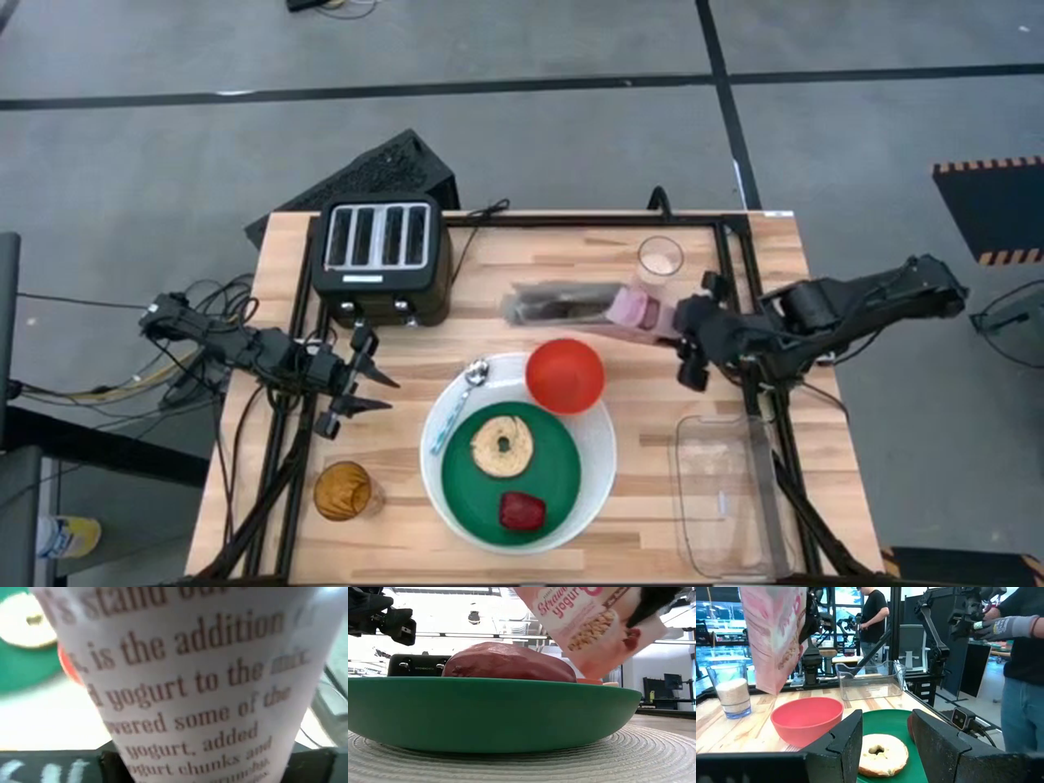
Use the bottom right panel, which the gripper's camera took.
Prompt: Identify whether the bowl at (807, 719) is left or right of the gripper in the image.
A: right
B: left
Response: B: left

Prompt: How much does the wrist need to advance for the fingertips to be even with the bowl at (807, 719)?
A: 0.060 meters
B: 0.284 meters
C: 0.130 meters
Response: B: 0.284 meters

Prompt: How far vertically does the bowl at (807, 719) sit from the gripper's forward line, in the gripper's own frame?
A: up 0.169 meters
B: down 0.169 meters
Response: B: down 0.169 meters

